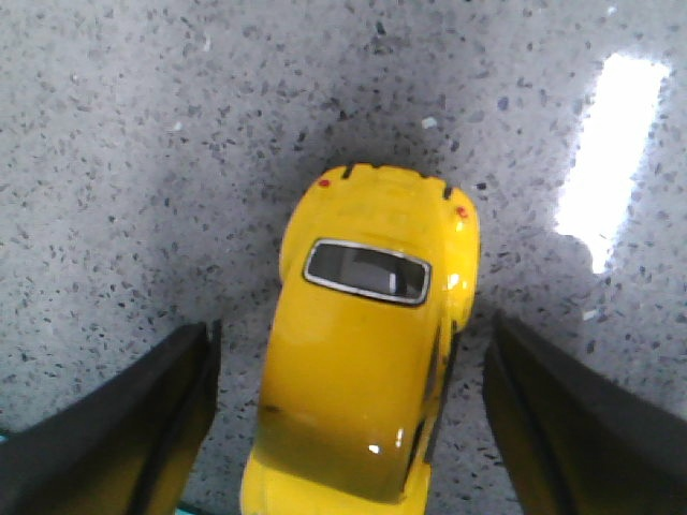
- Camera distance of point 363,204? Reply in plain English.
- The estimated depth of point 363,204 from the camera is 11.3cm.
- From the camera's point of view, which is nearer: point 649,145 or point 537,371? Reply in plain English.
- When point 649,145 and point 537,371 are compared by distance to the camera, the closer is point 537,371.
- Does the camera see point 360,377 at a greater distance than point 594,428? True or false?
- True
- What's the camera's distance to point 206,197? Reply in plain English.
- The camera's distance to point 206,197 comes out to 15.7cm.
